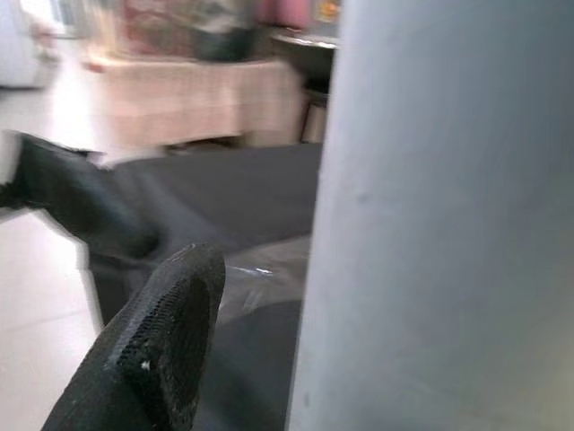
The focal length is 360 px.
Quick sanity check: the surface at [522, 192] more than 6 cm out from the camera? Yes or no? no
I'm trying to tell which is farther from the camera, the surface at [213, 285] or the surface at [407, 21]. surface at [213, 285]
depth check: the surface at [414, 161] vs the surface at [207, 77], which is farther surface at [207, 77]
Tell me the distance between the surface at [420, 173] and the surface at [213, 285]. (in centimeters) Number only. 6.0
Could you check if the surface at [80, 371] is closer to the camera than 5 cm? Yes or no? no
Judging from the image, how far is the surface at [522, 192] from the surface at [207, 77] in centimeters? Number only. 106.5
